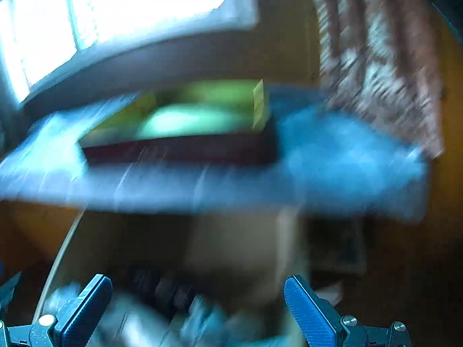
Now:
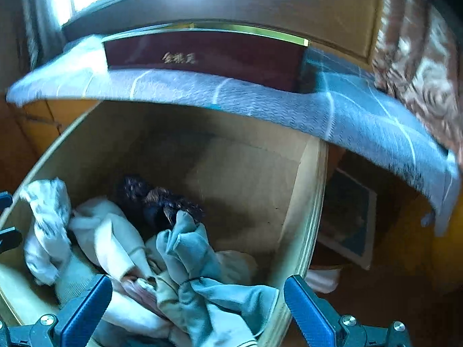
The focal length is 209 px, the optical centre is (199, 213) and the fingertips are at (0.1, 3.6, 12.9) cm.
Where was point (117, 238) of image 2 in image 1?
[148, 327]
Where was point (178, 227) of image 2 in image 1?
[198, 312]
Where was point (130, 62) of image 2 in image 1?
[109, 160]
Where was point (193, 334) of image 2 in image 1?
out of view
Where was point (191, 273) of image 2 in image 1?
[220, 344]
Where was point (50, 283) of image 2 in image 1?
out of view
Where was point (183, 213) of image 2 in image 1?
[199, 300]
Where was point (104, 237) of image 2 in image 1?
[136, 329]
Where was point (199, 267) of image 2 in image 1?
[224, 338]
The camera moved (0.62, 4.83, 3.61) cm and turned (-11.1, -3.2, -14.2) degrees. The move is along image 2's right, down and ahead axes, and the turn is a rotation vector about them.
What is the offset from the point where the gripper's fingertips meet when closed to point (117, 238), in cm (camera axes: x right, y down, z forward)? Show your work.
Match in image 1: (148, 327)
Lens distortion: too large to triangulate
Estimated depth ≈ 18.1 cm
Right of the camera ≈ -7.5 cm
Down from the camera ≈ 2.3 cm
From the fingertips = (right, down, depth) - fingertips = (-7.5, 2.3, 18.1) - (0.1, 3.6, 12.9) = (-7.6, -1.3, 5.2) cm
Would the fingertips close on that exact spot? no
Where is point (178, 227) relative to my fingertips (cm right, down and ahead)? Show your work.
Match in image 1: (198, 312)
Lens distortion: too large to triangulate
Estimated depth ≈ 15.3 cm
Right of the camera = (x - centre x) * depth / focal length = (178 - 199) * 15.3 / 209 = -1.5 cm
Down from the camera = (y - centre y) * depth / focal length = (227 - 213) * 15.3 / 209 = 1.0 cm
From the fingertips = (right, down, depth) - fingertips = (-1.5, 1.0, 15.3) - (0.1, 3.6, 12.9) = (-1.6, -2.6, 2.4) cm
Would the fingertips close on that exact spot? no
